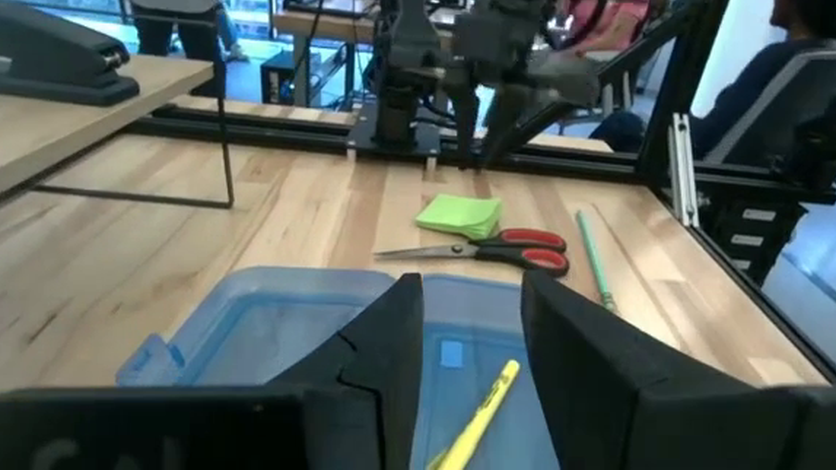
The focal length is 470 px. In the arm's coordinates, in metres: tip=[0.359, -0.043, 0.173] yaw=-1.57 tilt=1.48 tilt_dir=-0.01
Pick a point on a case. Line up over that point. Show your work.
Case: pixel (248, 339)
Where the gripper would land: below the image
Offset right in the image ~ -0.116 m
Offset up in the image ~ 0.171 m
Image right, in the arm's axes = (cos(yaw), sin(yaw)) = (cos(-1.57), sin(-1.57)) = (0.001, -1.000)
Image up, in the arm's axes = (-sin(yaw), cos(yaw)) = (1.000, 0.001)
Move = offset right * image right + offset up * image up = -0.116 * (0.001, -1.000) + 0.171 * (1.000, 0.001) = (0.171, 0.116) m
New position = tip + move = (0.359, -0.043) + (0.171, 0.116) = (0.530, 0.073) m
Length of the move = sqrt(0.171**2 + 0.116**2) = 0.207 m
Lined up already (within 0.02 m)? 0.207 >= 0.02, so no
